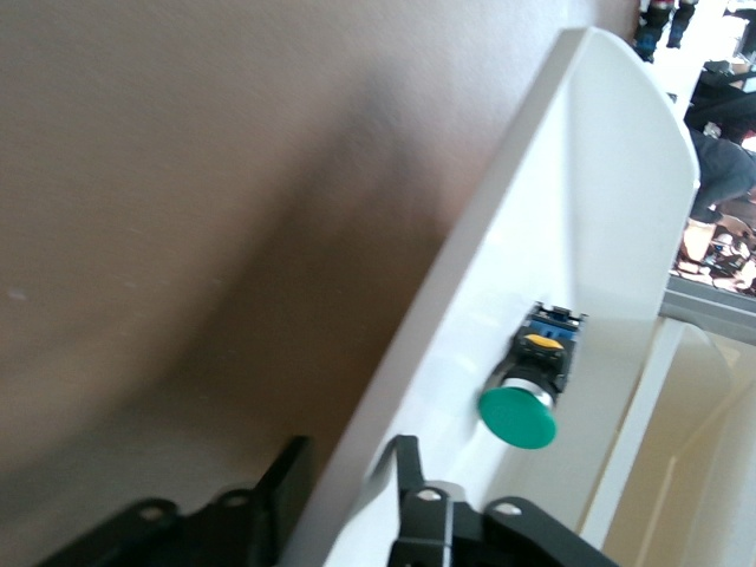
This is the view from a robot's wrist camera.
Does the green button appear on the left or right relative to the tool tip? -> Right, I think.
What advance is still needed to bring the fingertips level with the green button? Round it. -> Roughly 0.05 meters ahead of the tips.
